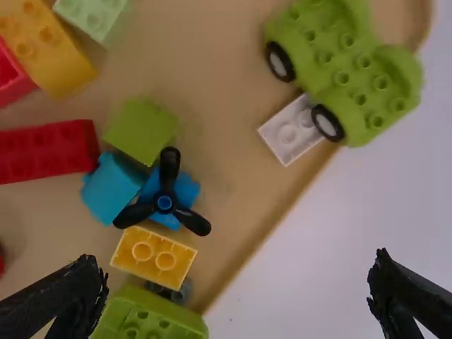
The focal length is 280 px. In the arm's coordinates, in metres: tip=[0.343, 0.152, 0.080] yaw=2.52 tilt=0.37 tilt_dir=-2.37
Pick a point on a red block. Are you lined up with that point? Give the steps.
Red block: pixel (49, 151)
Going straight down, the gripper lands at: (222, 206)
Offset right in the image ≈ -0.104 m
Offset up in the image ≈ 0.041 m
Image right, in the arm's axes = (cos(yaw), sin(yaw)) = (cos(2.52), sin(2.52)) = (-0.813, 0.582)
Image up, in the arm's axes = (-sin(yaw), cos(yaw)) = (-0.582, -0.813)
Move = offset right · image right + offset up · image up = -0.104 · (-0.813, 0.582) + 0.041 · (-0.582, -0.813) = (0.061, -0.094) m
Target = tip + move = (0.343, 0.152) + (0.061, -0.094) = (0.404, 0.058) m
Length of the move = √(0.061² + (-0.094)²) = 0.112 m
Lined up (within 0.02 m)? 0.112 ≥ 0.02, so no
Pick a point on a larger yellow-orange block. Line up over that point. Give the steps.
Larger yellow-orange block: pixel (46, 46)
Going straight down, the gripper lands at: (222, 206)
Offset right in the image ≈ -0.100 m
Offset up in the image ≈ 0.100 m
Image right, in the arm's axes = (cos(yaw), sin(yaw)) = (cos(2.52), sin(2.52)) = (-0.813, 0.582)
Image up, in the arm's axes = (-sin(yaw), cos(yaw)) = (-0.582, -0.813)
Move = offset right · image right + offset up · image up = -0.100 · (-0.813, 0.582) + 0.100 · (-0.582, -0.813) = (0.023, -0.140) m
Target = tip + move = (0.343, 0.152) + (0.023, -0.140) = (0.366, 0.012) m
Length of the move = √(0.023² + (-0.140)²) = 0.142 m
Lined up to begin with (within 0.02 m)? 0.142 ≥ 0.02, so no
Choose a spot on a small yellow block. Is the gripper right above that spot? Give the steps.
Small yellow block: pixel (154, 256)
Going straight down, the gripper lands at: (222, 206)
Offset right in the image ≈ -0.045 m
Offset up in the image ≈ -0.028 m
Image right, in the arm's axes = (cos(yaw), sin(yaw)) = (cos(2.52), sin(2.52)) = (-0.813, 0.582)
Image up, in the arm's axes = (-sin(yaw), cos(yaw)) = (-0.582, -0.813)
Move = offset right · image right + offset up · image up = -0.045 · (-0.813, 0.582) + (-0.028) · (-0.582, -0.813) = (0.053, -0.003) m
Target = tip + move = (0.343, 0.152) + (0.053, -0.003) = (0.396, 0.149) m
Length of the move = √(0.053² + (-0.003)²) = 0.053 m
Lined up (within 0.02 m)? 0.053 ≥ 0.02, so no
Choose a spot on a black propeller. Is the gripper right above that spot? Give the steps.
Black propeller: pixel (164, 203)
Going straight down, the gripper lands at: (222, 206)
Offset right in the image ≈ -0.036 m
Offset up in the image ≈ 0.009 m
Image right, in the arm's axes = (cos(yaw), sin(yaw)) = (cos(2.52), sin(2.52)) = (-0.813, 0.582)
Image up, in the arm's axes = (-sin(yaw), cos(yaw)) = (-0.582, -0.813)
Move = offset right · image right + offset up · image up = -0.036 · (-0.813, 0.582) + 0.009 · (-0.582, -0.813) = (0.024, -0.028) m
Target = tip + move = (0.343, 0.152) + (0.024, -0.028) = (0.367, 0.124) m
Length of the move = √(0.024² + (-0.028)²) = 0.037 m
Lined up (within 0.02 m)? 0.037 ≥ 0.02, so no
